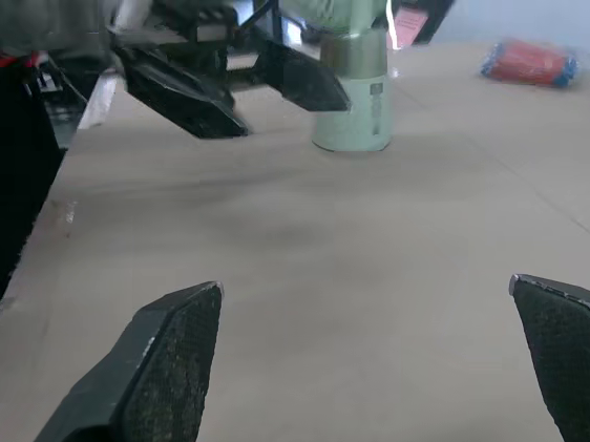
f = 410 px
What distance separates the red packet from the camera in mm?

~521 millimeters

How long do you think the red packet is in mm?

~118 millimeters

